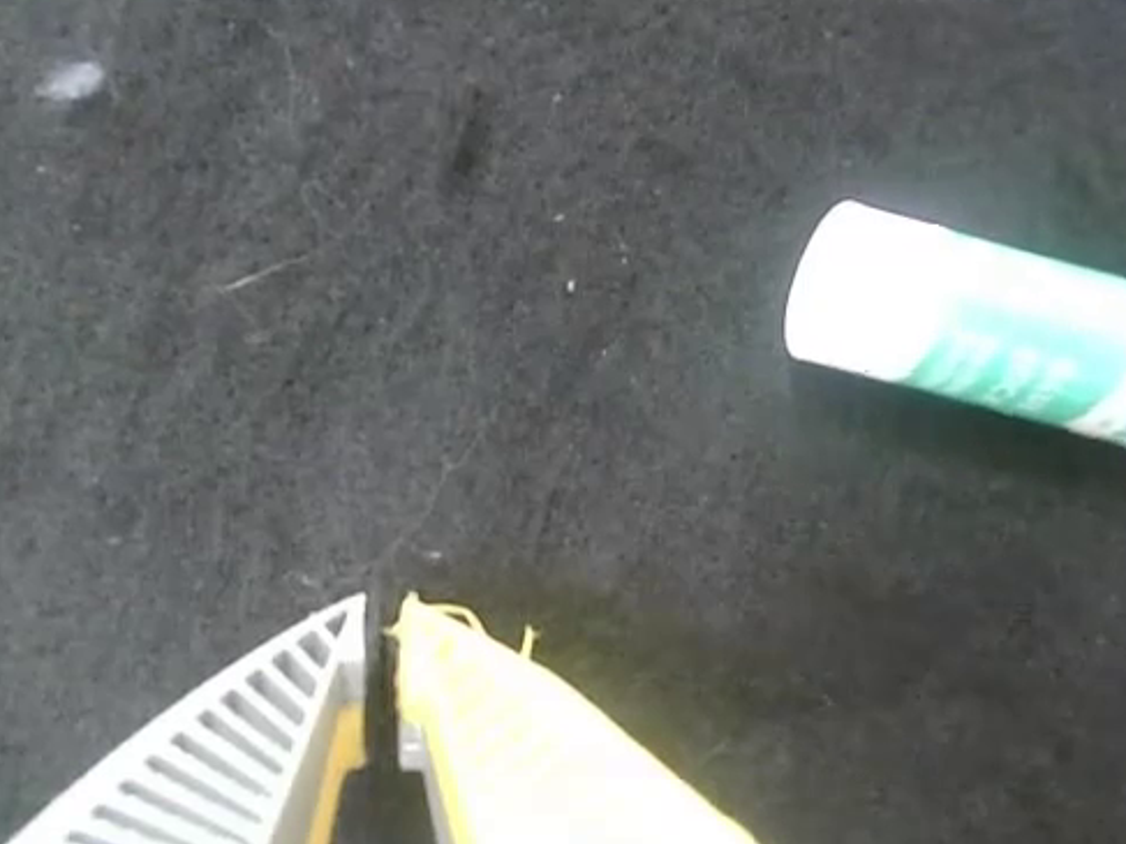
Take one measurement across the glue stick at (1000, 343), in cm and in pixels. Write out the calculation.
Real size ≈ 2.1 cm
Edges: (984, 407), (1025, 253)
Apparent size = √((1025 - 984)² + (407 - 253)²) = 159 px
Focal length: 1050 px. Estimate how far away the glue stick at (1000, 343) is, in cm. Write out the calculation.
Distance from the camera = focal length · real size / apparent size = 1050 · 2.1 / 159 = 13.9 cm
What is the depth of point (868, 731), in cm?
15.1
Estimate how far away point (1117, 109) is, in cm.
15.9
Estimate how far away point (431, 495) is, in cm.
15.4
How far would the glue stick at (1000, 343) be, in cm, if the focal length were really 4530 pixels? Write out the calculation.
Distance from the camera = focal length · real size / apparent size = 4530 · 2.1 / 159 = 59.8 cm
